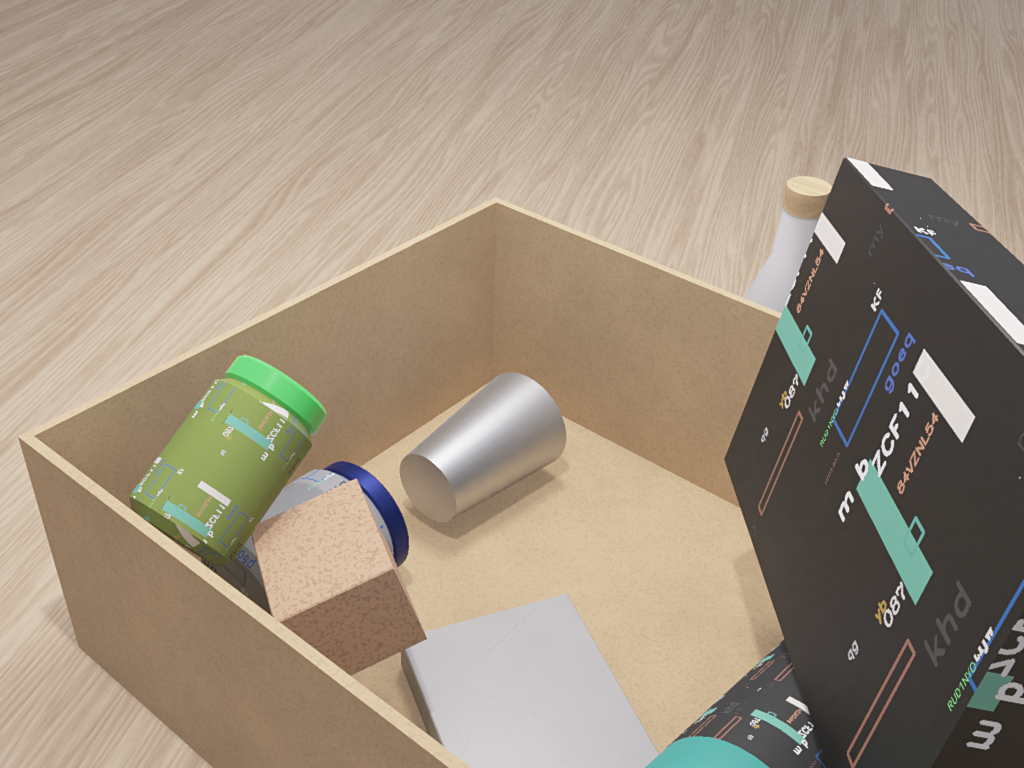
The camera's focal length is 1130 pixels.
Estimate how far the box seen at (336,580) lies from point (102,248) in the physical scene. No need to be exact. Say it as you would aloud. sixty-nine centimetres
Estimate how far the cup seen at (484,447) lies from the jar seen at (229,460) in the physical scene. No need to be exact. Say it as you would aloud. twenty-four centimetres
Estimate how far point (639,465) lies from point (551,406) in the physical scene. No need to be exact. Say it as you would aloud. ten centimetres
